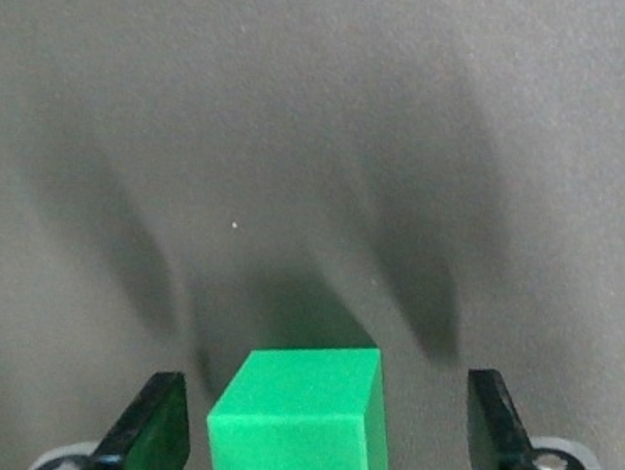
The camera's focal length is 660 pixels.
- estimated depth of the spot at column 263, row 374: 15.5 centimetres
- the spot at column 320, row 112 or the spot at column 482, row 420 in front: the spot at column 482, row 420
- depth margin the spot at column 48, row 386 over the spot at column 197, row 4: 3.2 centimetres
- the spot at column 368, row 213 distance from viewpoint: 16.0 centimetres
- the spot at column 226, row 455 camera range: 13.7 centimetres
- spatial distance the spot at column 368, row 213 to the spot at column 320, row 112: 2.7 centimetres
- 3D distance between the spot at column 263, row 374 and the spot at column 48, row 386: 6.9 centimetres
